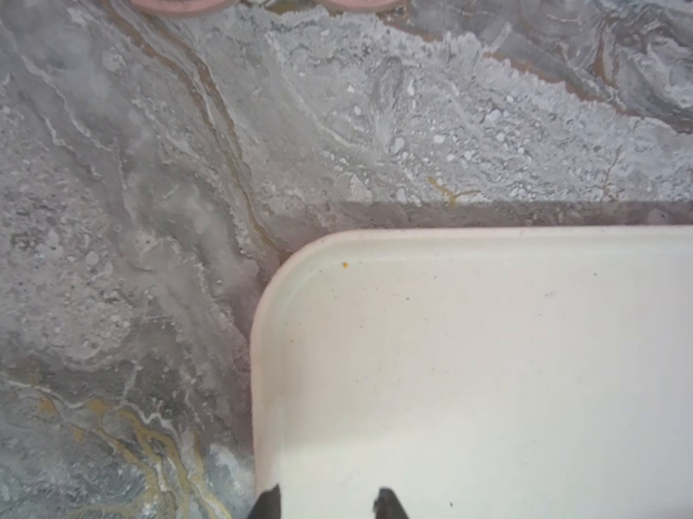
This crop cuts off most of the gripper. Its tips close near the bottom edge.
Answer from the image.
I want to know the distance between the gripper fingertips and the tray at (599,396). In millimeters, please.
125 millimeters.
